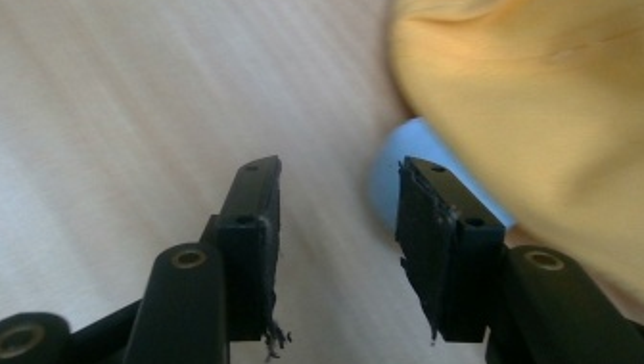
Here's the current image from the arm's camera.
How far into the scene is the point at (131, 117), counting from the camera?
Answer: About 0.13 meters.
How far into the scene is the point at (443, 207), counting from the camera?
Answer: About 0.08 meters.
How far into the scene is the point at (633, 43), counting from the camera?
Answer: About 0.17 meters.
